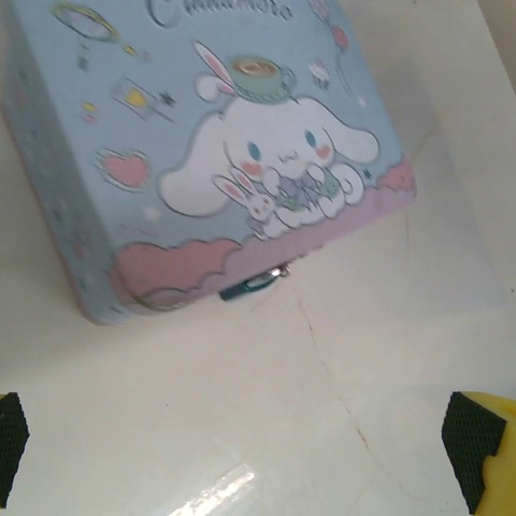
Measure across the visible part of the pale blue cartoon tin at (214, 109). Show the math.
Real size ≈ 18.2 cm
Edges: (29, 178), (361, 55)
Size in the image = sqrt((361 - 29)^2 + (178 - 55)^2) = 354 px
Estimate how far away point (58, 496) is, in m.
0.173
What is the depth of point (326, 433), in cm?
25.0
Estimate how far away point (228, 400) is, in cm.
22.2
